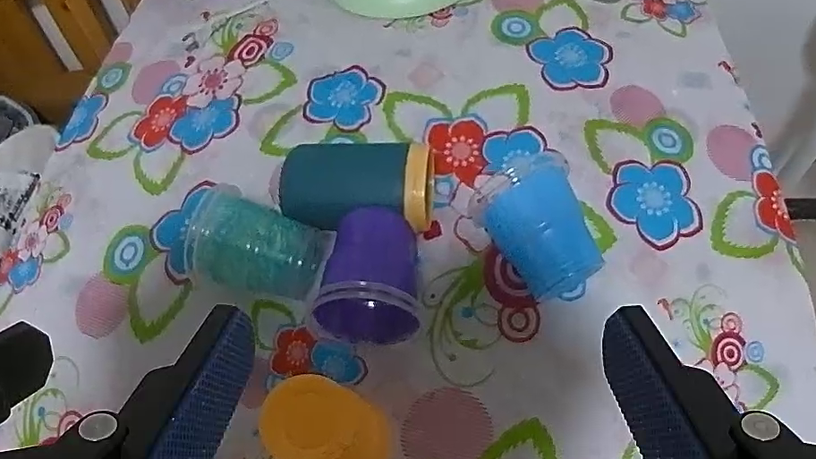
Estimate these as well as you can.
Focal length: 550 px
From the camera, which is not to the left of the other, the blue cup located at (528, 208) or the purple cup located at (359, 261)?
The blue cup

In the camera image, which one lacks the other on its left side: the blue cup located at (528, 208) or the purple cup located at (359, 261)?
The purple cup

